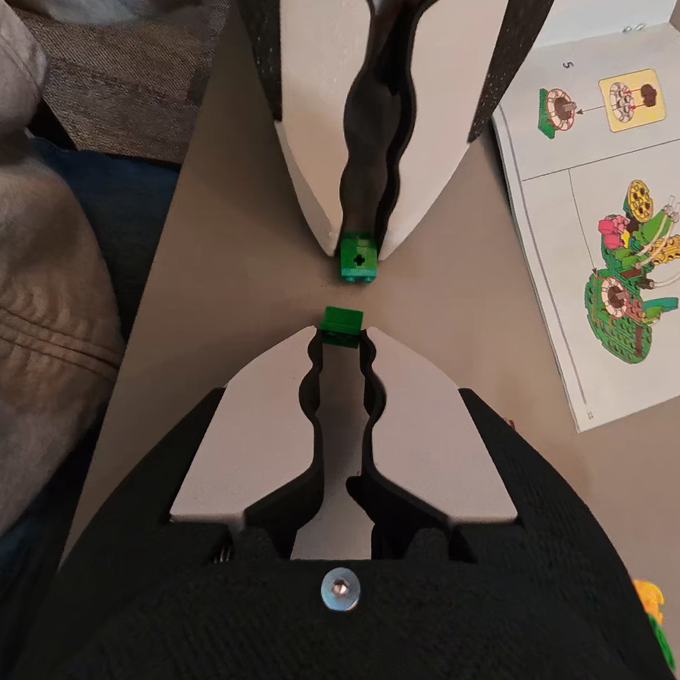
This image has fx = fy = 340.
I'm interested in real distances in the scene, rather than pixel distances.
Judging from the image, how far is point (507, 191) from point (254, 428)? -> about 17.1 centimeters
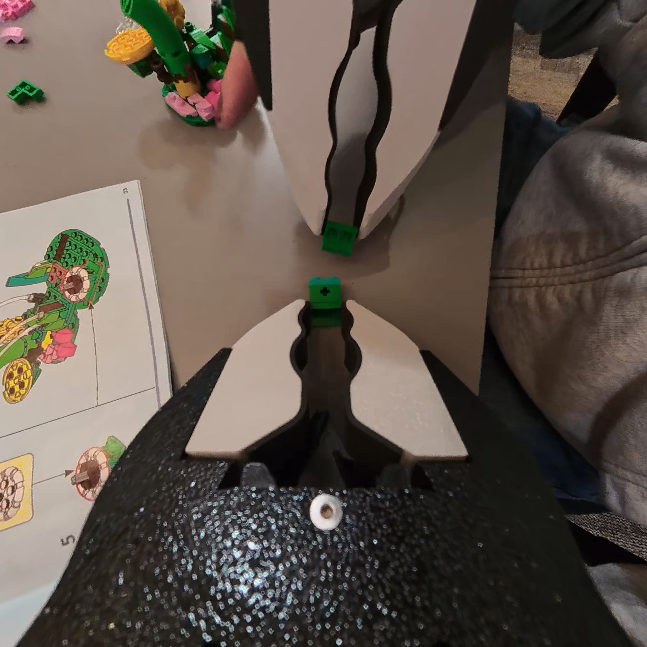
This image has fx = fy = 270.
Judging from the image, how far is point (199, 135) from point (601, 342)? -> about 26.7 centimeters
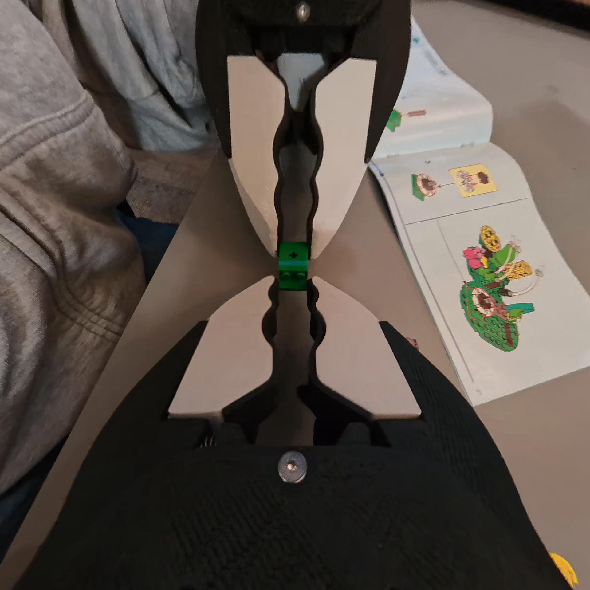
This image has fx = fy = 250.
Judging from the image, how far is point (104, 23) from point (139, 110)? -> about 5.2 centimeters
